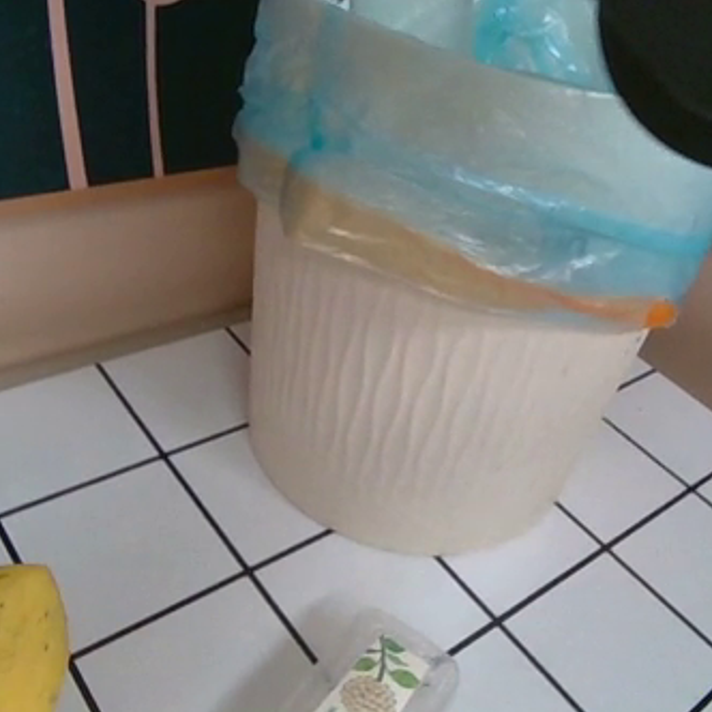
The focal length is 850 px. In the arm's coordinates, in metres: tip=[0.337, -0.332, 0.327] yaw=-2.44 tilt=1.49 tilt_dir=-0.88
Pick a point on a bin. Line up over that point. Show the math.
Bin: at (438, 361)
Spot straight below the gripper: below the picture
Gap right in the picture: about 0.037 m
Gap up in the picture: about 0.264 m
Picture right, in the arm's axes = (cos(yaw), sin(yaw)) = (cos(-2.44), sin(-2.44)) = (-0.764, -0.645)
Picture up, in the arm's axes = (-sin(yaw), cos(yaw)) = (0.645, -0.764)
Move = gap right * picture right + gap up * picture up = 0.037 * (-0.764, -0.645) + 0.264 * (0.645, -0.764) = (0.142, -0.226) m
New position = tip + move = (0.337, -0.332) + (0.142, -0.226) = (0.479, -0.558) m
Distance to move = sqrt(0.142^2 + (-0.226)^2) = 0.267 m
Already lined up (within 0.02 m)? 0.267 >= 0.02, so no
